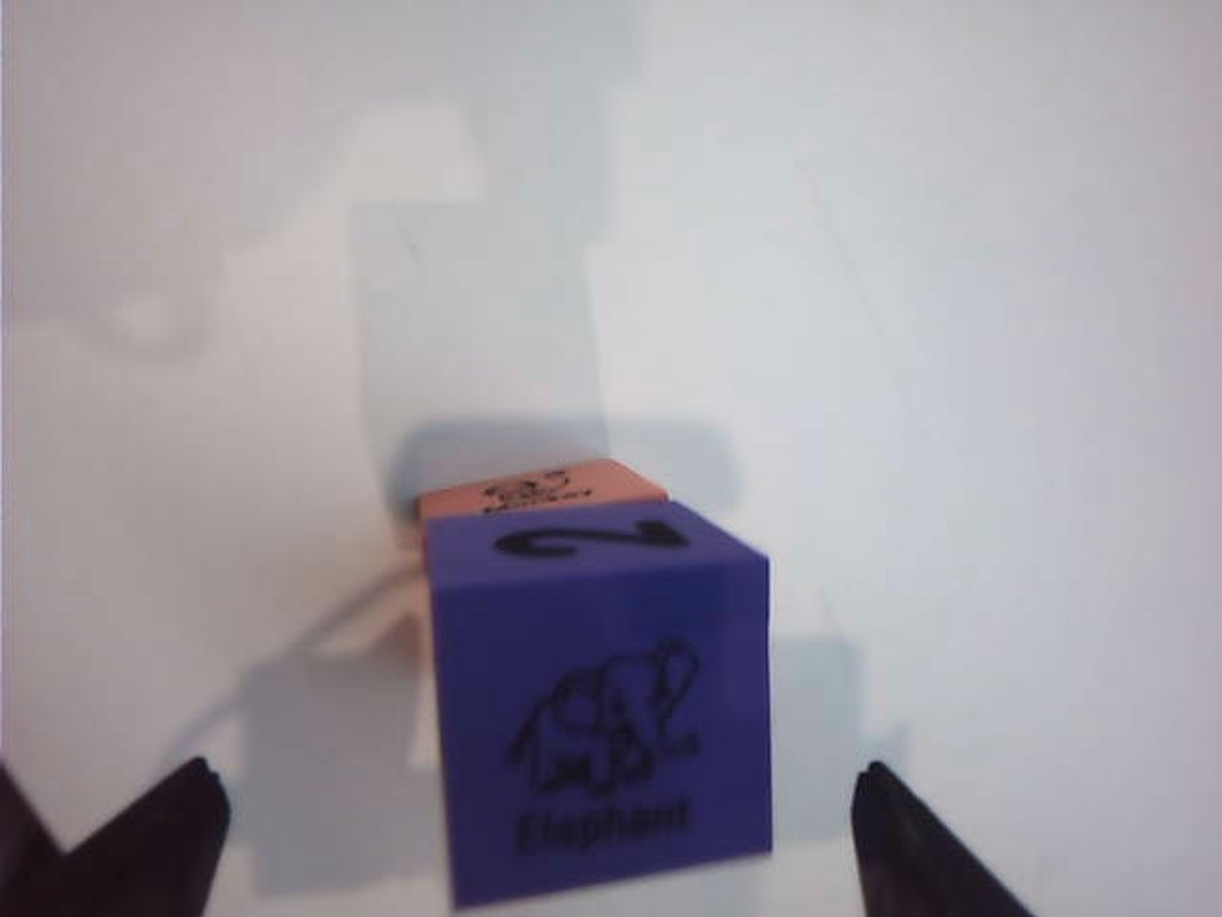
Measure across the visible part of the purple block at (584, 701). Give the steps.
Actual size: about 4.8 cm
Edge pixels: (439, 712), (770, 688)
Apparent size = sqrt((770 - 439)^2 + (712 - 688)^2) = 332 px
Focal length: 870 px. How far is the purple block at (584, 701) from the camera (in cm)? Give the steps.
Distance from the camera = focal length * actual size / apparent size = 870 * 4.8 / 332 = 12.6 cm
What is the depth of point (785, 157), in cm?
21.7
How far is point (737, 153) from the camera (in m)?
0.21
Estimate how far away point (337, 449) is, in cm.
20.6
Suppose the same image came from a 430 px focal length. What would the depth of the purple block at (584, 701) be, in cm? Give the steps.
Distance from the camera = focal length * actual size / apparent size = 430 * 4.8 / 332 = 6.2 cm
